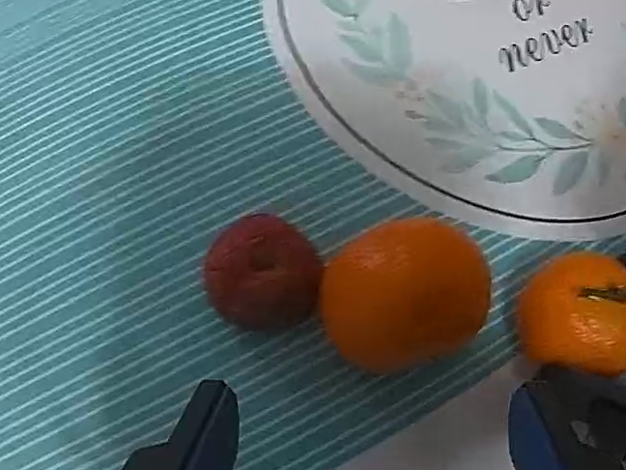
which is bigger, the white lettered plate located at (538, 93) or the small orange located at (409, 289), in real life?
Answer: the white lettered plate
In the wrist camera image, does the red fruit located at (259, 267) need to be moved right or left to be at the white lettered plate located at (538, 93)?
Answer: right
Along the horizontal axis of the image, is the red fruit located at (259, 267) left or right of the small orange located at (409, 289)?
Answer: left
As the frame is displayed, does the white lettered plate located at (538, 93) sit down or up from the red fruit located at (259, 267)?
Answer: up
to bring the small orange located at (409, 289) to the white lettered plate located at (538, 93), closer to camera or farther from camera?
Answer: farther
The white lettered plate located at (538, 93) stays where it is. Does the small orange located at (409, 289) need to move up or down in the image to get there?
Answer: up
